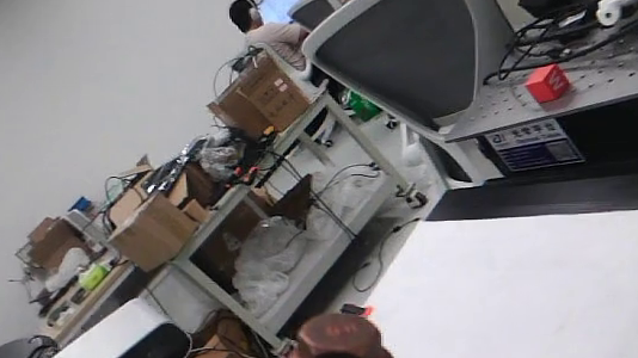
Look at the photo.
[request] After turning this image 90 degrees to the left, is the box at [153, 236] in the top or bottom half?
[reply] bottom
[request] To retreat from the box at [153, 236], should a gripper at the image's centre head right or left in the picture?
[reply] right
